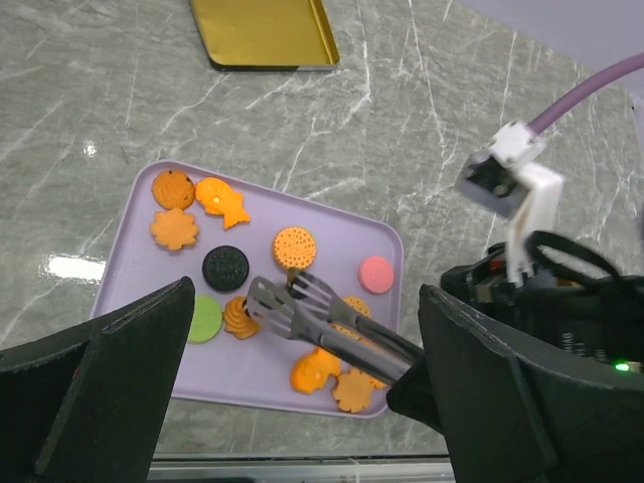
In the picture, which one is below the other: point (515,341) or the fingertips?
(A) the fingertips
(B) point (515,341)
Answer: (B)
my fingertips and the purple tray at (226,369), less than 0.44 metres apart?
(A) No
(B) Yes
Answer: (B)
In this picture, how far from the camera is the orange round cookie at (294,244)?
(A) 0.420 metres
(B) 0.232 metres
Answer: (A)
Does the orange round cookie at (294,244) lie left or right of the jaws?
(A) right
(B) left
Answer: (B)
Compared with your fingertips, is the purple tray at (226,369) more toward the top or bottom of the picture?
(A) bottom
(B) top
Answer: (A)
